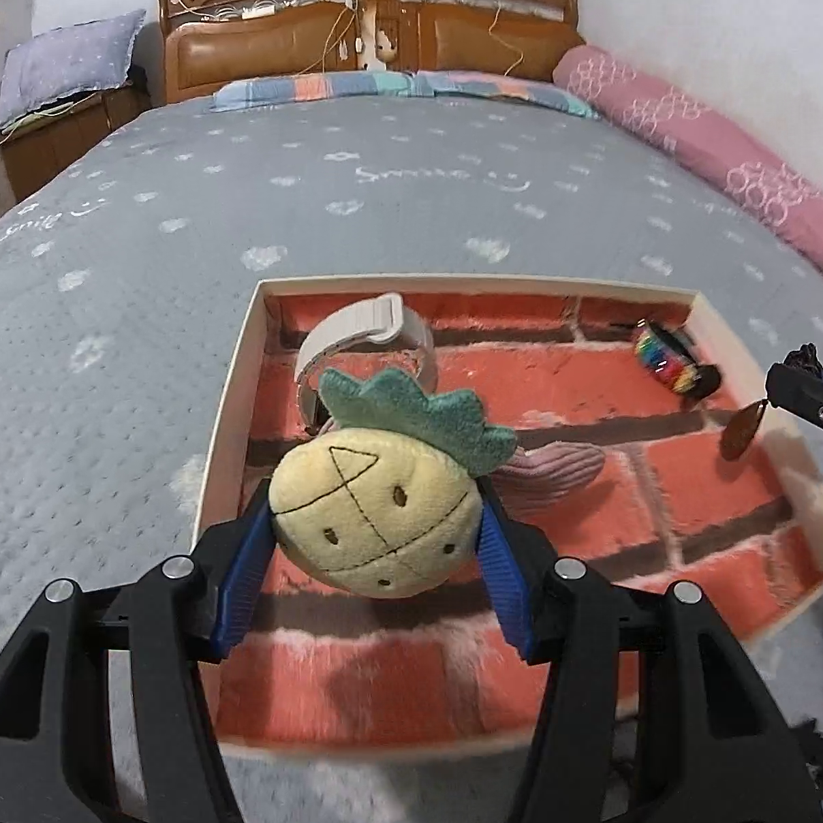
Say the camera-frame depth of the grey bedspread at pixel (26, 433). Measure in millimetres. Around 199 mm.
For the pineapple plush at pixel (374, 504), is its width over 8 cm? No.
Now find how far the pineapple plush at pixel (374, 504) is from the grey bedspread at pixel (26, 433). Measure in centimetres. Around 24.3 cm.
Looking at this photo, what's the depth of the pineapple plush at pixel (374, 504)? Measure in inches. Around 3.8 in.
